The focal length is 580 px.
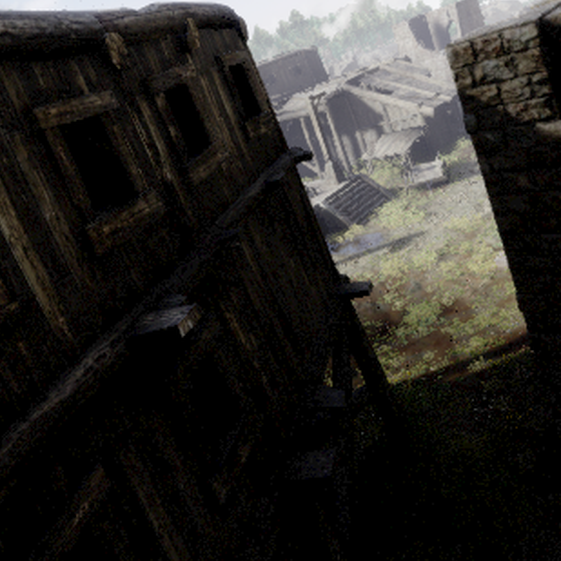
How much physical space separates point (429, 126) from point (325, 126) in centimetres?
764

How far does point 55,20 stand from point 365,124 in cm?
3417

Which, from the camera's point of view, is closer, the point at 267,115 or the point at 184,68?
the point at 184,68

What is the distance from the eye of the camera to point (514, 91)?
25.6 ft

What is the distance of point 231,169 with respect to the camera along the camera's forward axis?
824 centimetres

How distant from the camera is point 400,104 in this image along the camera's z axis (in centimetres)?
3519

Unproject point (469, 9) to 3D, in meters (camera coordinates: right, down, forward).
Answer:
(17.72, -25.18, 51.57)

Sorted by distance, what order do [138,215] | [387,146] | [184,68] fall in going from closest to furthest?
[138,215] < [184,68] < [387,146]

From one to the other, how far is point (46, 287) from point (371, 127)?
35.2 meters

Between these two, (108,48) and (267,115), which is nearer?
(108,48)

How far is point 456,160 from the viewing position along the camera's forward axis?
3146 cm

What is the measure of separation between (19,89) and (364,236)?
72.6ft

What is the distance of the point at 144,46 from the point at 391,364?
12.5 metres

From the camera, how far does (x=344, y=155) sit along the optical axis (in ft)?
122

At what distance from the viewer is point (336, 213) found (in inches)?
1081

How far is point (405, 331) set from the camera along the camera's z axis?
1854 cm

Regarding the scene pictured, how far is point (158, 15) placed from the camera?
7.09 m

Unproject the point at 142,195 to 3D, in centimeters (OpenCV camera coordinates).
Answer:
(-144, -89, 595)

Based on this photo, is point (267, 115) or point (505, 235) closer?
point (505, 235)

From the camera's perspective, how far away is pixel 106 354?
4.88 m

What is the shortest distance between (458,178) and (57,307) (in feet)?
89.4

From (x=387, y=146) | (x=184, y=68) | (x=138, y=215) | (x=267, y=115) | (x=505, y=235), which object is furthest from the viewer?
(x=387, y=146)

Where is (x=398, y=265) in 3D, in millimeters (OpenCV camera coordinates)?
(4288, -598, 21639)
